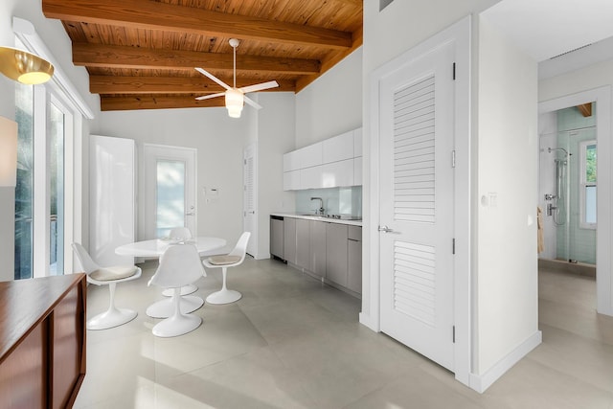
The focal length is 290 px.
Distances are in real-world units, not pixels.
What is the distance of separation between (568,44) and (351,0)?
2056 millimetres

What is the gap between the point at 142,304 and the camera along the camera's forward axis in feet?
10.7

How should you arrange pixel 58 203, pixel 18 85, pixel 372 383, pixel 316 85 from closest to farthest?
1. pixel 372 383
2. pixel 18 85
3. pixel 58 203
4. pixel 316 85

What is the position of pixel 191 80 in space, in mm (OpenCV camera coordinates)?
(-1856, -1986, 4711)

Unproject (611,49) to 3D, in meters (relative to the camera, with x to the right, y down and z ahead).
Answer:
(2.92, -1.49, 2.81)

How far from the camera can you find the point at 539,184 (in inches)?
207

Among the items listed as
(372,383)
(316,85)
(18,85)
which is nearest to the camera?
(372,383)

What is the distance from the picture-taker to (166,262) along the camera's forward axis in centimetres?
254

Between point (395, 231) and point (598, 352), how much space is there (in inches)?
69.3

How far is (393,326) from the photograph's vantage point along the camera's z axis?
241cm

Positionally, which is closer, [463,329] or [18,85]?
[463,329]

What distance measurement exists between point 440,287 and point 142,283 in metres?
3.82

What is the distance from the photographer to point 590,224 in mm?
4648

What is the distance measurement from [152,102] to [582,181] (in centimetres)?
745

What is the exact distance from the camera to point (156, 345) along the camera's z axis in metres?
2.35

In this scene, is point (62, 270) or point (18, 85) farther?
point (62, 270)

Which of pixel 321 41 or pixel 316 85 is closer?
pixel 321 41

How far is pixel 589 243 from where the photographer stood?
4.66 meters

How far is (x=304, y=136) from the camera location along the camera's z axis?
5.66 meters

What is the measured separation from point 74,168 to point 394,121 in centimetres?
401

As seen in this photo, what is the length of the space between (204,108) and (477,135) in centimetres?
523

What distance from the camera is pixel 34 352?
3.64 feet

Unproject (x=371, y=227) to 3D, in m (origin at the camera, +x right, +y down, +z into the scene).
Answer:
(0.58, 0.20, 2.61)
